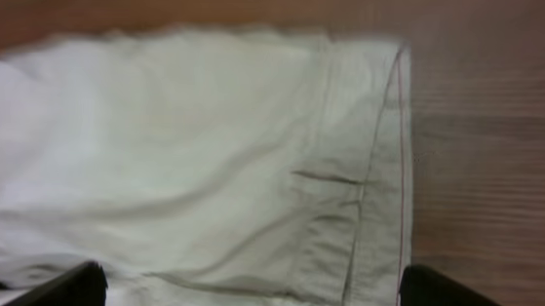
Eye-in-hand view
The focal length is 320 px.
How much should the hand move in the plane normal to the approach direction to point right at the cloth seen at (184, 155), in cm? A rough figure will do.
Left 7 centimetres and down 5 centimetres.
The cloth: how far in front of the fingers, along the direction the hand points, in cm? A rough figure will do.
22 centimetres.
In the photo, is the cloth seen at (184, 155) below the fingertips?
No.
